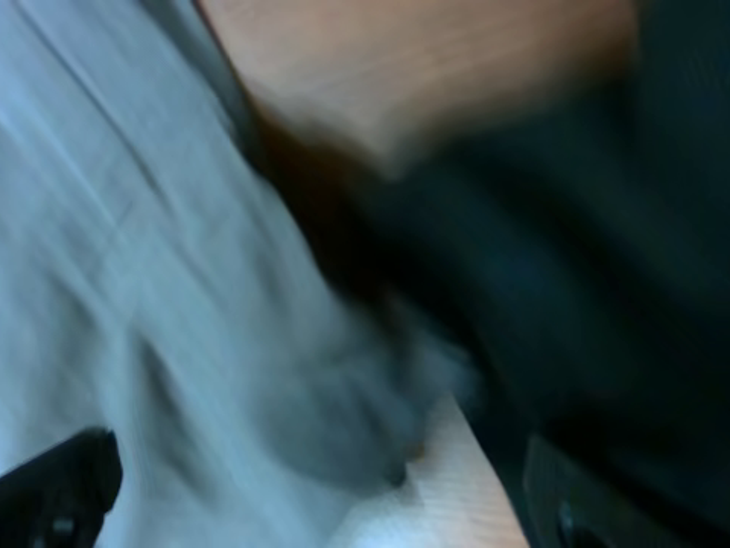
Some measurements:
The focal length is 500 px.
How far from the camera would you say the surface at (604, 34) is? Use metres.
0.101 m
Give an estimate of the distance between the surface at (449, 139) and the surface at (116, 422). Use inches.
6.4 in
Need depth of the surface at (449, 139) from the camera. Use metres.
0.115 m
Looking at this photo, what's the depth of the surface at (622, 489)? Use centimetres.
7.2 cm
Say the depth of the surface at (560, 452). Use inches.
3.5 in
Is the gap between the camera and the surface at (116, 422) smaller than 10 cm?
no
